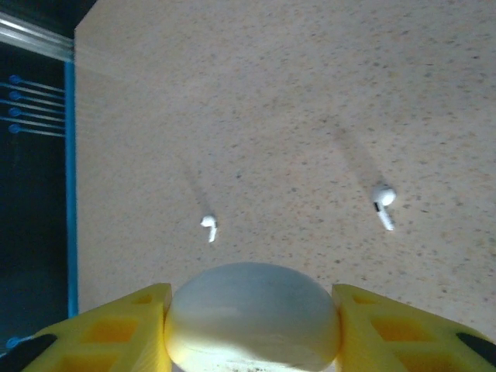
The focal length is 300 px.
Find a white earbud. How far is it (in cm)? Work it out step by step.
Position in the image: (384, 195)
Endpoints: (383, 224), (384, 186)
Size in the image = sqrt((384 - 383)^2 + (224 - 186)^2) = 38 px
Real size ≈ 2.8 cm
Distance = focal length * real size / size in the image = 300 * 2.8 / 38 = 22.1 cm
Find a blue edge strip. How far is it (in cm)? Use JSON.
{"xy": [70, 77], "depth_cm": 72.8}
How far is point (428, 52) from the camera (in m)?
0.215
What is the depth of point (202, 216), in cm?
36.5
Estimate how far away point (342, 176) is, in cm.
25.3
